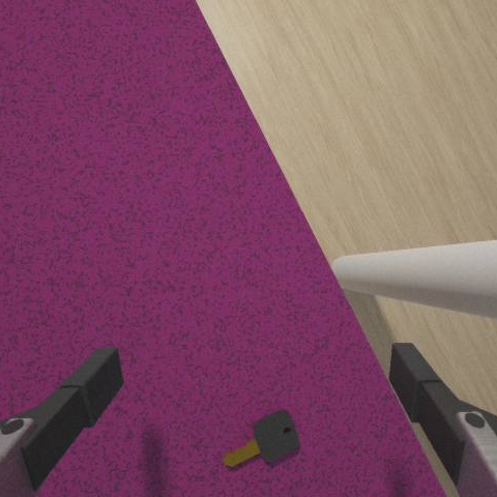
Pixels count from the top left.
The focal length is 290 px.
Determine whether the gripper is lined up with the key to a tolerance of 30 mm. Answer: No
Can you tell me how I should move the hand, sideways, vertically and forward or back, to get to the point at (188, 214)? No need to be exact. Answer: 37 mm to the left, 53 mm up and 49 mm forward
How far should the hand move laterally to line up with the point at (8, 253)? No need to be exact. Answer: 118 mm to the left
